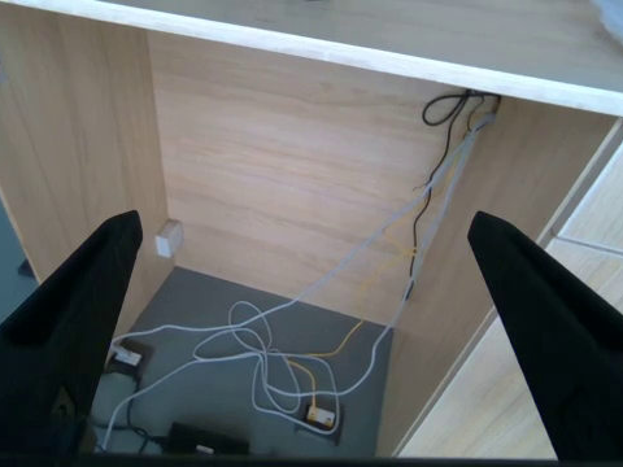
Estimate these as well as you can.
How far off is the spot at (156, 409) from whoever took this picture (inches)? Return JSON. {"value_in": 40.8}
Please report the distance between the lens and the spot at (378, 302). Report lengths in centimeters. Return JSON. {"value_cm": 120.4}
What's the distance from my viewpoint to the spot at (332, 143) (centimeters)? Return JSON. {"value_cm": 93.0}
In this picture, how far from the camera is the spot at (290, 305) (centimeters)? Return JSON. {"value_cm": 125.8}
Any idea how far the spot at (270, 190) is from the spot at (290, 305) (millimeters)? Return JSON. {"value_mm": 388}
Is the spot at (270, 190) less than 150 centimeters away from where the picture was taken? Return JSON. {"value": true}
